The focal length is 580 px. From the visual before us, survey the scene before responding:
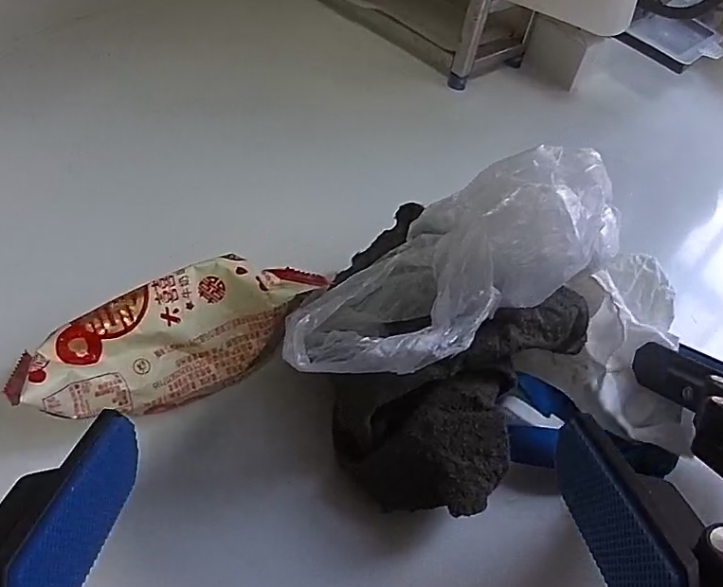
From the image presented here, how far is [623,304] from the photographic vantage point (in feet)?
0.73

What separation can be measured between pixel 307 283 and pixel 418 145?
134mm

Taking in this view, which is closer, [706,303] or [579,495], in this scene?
[579,495]

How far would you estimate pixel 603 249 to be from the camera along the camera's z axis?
191mm

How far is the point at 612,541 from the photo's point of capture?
0.09 metres

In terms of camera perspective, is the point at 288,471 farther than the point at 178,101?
No

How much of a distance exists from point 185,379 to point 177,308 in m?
0.03

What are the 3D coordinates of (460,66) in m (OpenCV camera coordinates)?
(0.063, -0.143, 0.344)

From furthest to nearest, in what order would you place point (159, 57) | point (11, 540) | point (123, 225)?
point (159, 57) > point (123, 225) > point (11, 540)

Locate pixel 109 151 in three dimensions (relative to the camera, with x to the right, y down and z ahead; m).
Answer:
(-0.129, -0.071, 0.271)

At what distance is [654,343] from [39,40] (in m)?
0.41

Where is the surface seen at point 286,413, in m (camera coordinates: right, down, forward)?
(-0.026, 0.043, 0.202)

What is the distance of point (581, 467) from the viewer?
0.10 meters

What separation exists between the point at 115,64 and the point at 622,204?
1.055ft

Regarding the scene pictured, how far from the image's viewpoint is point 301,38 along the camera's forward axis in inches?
14.59

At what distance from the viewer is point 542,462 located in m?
0.19

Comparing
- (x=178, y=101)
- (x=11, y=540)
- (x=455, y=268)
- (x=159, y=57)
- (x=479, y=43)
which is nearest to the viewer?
(x=11, y=540)

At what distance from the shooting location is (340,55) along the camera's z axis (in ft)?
1.19

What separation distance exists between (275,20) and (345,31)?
5.2 cm

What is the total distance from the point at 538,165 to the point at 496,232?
24 mm

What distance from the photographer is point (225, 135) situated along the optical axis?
0.29 meters

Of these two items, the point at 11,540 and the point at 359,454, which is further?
the point at 359,454

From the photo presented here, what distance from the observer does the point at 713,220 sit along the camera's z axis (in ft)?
1.06
